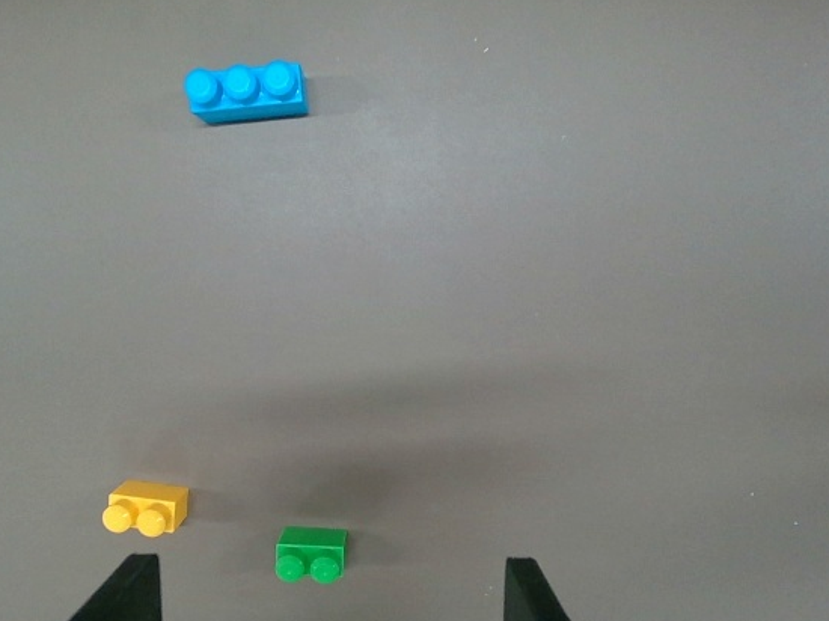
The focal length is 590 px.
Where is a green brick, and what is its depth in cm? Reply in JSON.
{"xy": [312, 555], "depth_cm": 53.7}
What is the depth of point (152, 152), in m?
0.53
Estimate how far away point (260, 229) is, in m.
0.53
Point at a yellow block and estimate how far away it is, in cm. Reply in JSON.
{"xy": [146, 508], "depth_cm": 53.2}
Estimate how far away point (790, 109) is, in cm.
50.8
